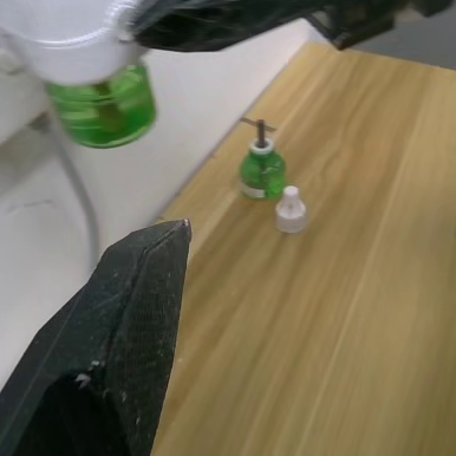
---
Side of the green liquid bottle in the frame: left.
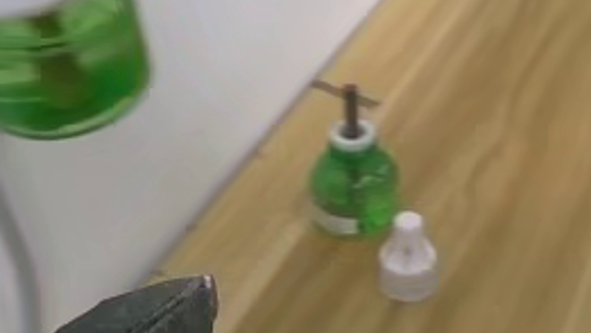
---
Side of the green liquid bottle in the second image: left.
